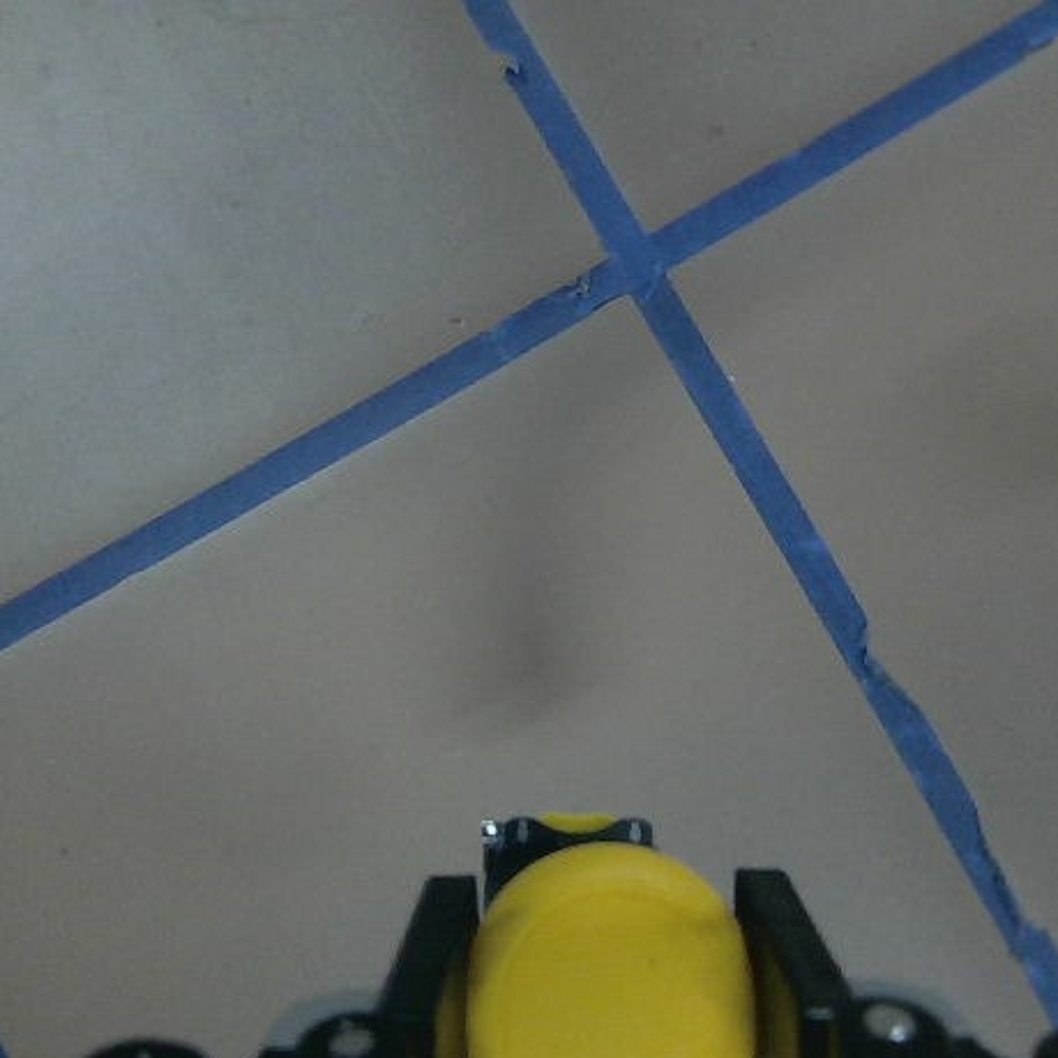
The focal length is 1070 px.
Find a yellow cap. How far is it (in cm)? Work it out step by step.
Pixel: (611, 980)
Edge pixels: (471, 975), (747, 975)
Size in pixels = 747 - 471 = 276 px
Actual size: about 3.7 cm
Distance = focal length * actual size / size in pixels = 1070 * 3.7 / 276 = 14.3 cm
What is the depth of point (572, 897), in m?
0.145
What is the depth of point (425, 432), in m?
0.265
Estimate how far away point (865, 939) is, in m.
0.256
